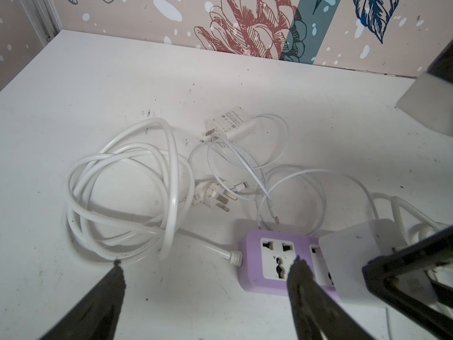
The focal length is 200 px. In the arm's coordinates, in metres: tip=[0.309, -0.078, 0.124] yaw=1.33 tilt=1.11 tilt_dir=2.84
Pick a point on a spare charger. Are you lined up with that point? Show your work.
Spare charger: at (227, 123)
Where the gripper would land, going straight down: (188, 296)
Offset right in the image ≈ 0.048 m
Offset up in the image ≈ 0.194 m
Image right, in the arm's axes = (cos(yaw), sin(yaw)) = (cos(1.33), sin(1.33)) = (0.238, 0.971)
Image up, in the arm's axes = (-sin(yaw), cos(yaw)) = (-0.971, 0.238)
Move = offset right · image right + offset up · image up = 0.048 · (0.238, 0.971) + 0.194 · (-0.971, 0.238) = (-0.177, 0.093) m
New position = tip + move = (0.309, -0.078) + (-0.177, 0.093) = (0.132, 0.015) m
Length of the move = √((-0.177)² + 0.093²) = 0.200 m
Lined up (within 0.02 m)? 0.200 ≥ 0.02, so no
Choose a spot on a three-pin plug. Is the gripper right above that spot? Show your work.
Three-pin plug: at (216, 197)
Where the gripper would land, going straight down: (188, 296)
Offset right in the image ≈ 0.028 m
Offset up in the image ≈ 0.088 m
Image right, in the arm's axes = (cos(yaw), sin(yaw)) = (cos(1.33), sin(1.33)) = (0.238, 0.971)
Image up, in the arm's axes = (-sin(yaw), cos(yaw)) = (-0.971, 0.238)
Move = offset right · image right + offset up · image up = 0.028 · (0.238, 0.971) + 0.088 · (-0.971, 0.238) = (-0.079, 0.048) m
New position = tip + move = (0.309, -0.078) + (-0.079, 0.048) = (0.230, -0.030) m
Length of the move = √((-0.079)² + 0.048²) = 0.092 m
Lined up (within 0.02 m)? 0.092 ≥ 0.02, so no
